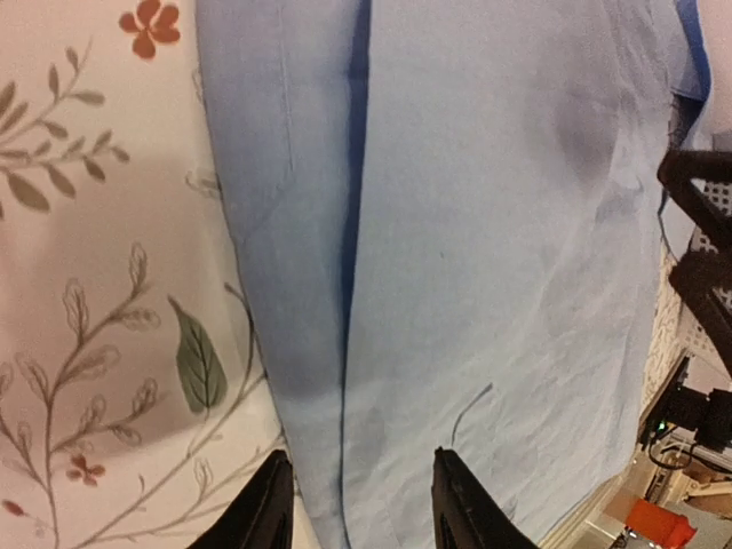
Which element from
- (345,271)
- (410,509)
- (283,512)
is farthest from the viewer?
(410,509)

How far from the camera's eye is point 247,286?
0.10 metres

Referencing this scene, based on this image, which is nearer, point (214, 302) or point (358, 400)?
point (214, 302)

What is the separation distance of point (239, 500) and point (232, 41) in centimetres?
10.4

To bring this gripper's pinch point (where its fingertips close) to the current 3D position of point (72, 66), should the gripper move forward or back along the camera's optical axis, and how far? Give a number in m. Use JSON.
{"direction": "back", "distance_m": 0.026}

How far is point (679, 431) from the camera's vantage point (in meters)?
0.55

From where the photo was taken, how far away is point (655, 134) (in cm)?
23.7

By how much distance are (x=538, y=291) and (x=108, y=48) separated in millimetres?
177

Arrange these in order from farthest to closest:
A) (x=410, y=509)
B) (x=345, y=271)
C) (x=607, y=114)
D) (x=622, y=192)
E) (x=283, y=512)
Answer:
(x=622, y=192) → (x=607, y=114) → (x=410, y=509) → (x=345, y=271) → (x=283, y=512)

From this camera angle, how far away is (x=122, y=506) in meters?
0.09

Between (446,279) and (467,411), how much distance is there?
0.06 m

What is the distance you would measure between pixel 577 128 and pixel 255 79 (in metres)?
0.15

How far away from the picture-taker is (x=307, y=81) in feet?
0.30

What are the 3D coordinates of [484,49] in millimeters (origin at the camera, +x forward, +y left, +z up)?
(119, -43, 78)

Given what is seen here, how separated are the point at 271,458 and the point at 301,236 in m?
0.06

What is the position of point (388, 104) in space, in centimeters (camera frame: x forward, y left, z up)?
(10.4, -0.7, 4.7)

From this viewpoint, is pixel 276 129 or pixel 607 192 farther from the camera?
pixel 607 192

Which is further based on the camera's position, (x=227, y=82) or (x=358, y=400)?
(x=358, y=400)

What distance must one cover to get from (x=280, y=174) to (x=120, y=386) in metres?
0.07

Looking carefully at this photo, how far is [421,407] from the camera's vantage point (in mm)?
136

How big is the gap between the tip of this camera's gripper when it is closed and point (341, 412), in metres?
0.03

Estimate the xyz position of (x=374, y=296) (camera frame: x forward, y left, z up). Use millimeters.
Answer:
(116, -4, -8)

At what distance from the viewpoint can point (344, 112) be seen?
0.322 ft

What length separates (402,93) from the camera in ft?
0.34

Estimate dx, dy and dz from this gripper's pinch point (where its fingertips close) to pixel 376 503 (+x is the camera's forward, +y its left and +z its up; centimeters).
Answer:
(4.3, -0.5, -4.2)

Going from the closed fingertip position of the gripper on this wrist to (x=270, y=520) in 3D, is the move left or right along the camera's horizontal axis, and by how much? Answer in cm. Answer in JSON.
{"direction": "left", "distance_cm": 2.0}

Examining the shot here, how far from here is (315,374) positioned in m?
0.11
